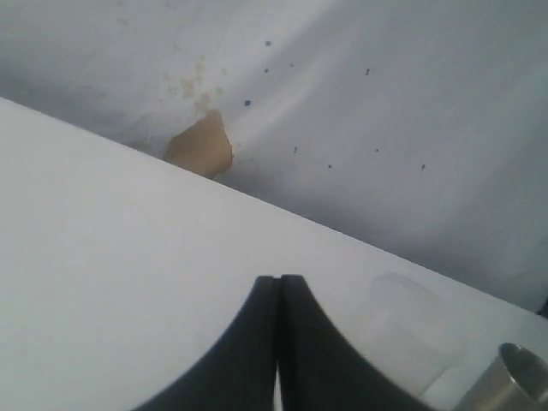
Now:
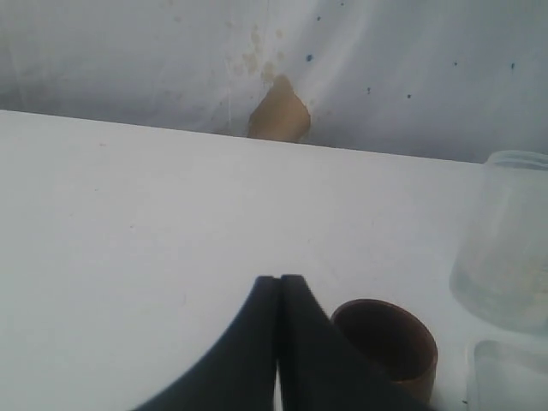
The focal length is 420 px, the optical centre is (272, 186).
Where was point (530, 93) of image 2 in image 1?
[431, 196]
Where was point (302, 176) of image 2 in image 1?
[206, 223]
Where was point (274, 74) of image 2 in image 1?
[208, 107]
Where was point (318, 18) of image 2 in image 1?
[266, 69]
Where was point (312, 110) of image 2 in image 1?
[236, 152]
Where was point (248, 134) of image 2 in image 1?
[165, 157]
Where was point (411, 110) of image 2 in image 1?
[328, 180]
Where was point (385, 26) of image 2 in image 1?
[325, 99]
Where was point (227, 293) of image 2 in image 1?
[80, 359]
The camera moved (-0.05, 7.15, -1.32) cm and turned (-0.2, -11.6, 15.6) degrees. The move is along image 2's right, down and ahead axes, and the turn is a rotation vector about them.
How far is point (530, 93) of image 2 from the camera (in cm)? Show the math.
Same point in image 1: (431, 196)
Lens distortion: small
With the camera's turn undone = (431, 196) rotated by (0.2, 11.6, -15.6) degrees = (533, 135)
Parallax in y = 135 − 93 = 42 px
Pixels from centre = 135 − 186 = -51 px
Depth = (focal length × move down − pixels from centre × move ahead) ÷ parallax = (420 × 7.15 − (-51) × (-1.32)) ÷ 42 = (3003 − 67.32) ÷ 42 = 2935.68 ÷ 42 = 69.9 cm
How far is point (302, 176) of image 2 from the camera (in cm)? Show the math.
Same point in image 1: (206, 223)
Lens distortion: small
With the camera's turn undone = (206, 223) rotated by (0.2, 11.6, -15.6) degrees = (303, 226)
Parallax in y = 226 − 176 = 50 px
Pixels from centre = 226 − 186 = 40 px
Depth = (focal length × move down − pixels from centre × move ahead) ÷ parallax = (420 × 7.15 − 40 × (-1.32)) ÷ 50 = (3003 − (-52.8)) ÷ 50 = 3055.8 ÷ 50 = 61.1 cm
